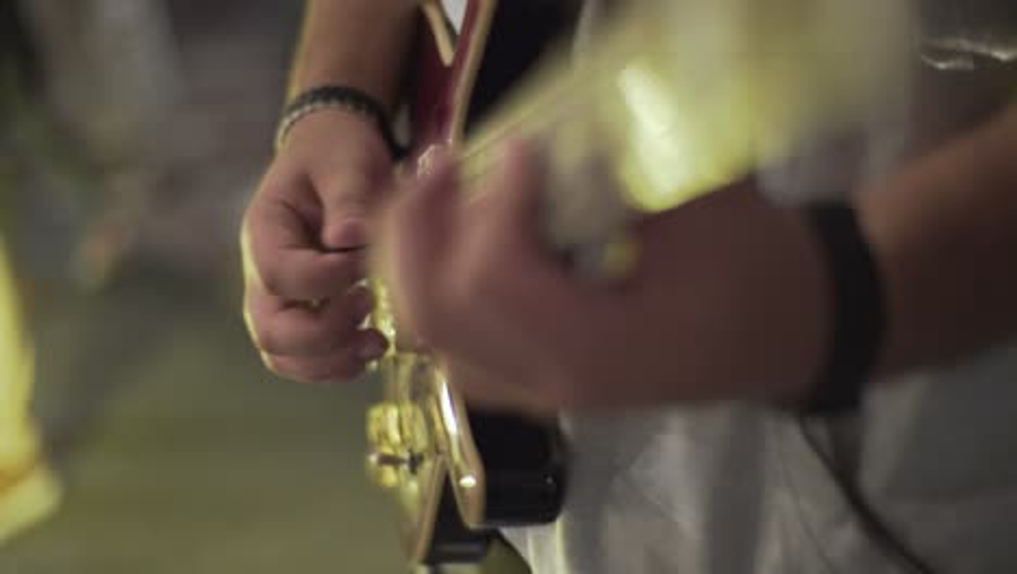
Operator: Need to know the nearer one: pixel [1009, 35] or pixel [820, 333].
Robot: pixel [820, 333]
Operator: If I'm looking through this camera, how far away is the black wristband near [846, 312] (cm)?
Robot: 53.2
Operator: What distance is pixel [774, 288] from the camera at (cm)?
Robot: 52.4
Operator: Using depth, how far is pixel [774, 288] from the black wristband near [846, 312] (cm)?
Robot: 2.6
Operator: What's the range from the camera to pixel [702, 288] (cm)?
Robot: 52.3
